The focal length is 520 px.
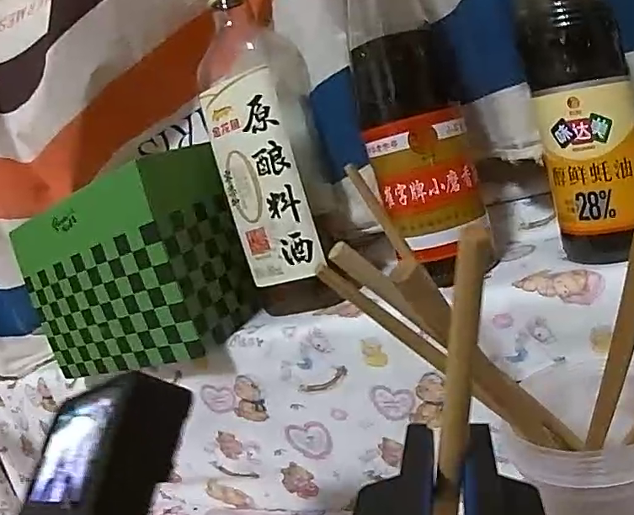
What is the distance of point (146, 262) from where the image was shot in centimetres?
32.2

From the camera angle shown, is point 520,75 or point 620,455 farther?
point 520,75

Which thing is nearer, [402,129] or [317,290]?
[402,129]

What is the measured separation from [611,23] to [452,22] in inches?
4.18

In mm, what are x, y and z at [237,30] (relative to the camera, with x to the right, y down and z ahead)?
(-61, -152, 325)

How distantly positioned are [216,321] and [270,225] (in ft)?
0.242

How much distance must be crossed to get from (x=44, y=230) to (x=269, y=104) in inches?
7.74

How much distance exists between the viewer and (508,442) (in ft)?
0.669

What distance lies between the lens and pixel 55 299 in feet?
1.228

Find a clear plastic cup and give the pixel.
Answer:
(597, 485)

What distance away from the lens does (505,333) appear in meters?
0.265

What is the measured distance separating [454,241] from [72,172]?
1.147 ft

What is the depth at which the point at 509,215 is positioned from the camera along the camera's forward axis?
357 mm

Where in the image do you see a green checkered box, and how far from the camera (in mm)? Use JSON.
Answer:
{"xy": [138, 268], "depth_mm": 326}

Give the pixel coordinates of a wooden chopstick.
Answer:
(459, 343)

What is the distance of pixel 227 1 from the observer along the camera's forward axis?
1.068ft

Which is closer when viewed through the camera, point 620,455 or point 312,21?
point 620,455

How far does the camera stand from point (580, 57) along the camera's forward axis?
22.7cm

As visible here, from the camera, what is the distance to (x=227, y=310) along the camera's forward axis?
35.6 cm

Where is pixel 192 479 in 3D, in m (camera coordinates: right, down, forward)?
(-0.115, 0.183, 0.405)
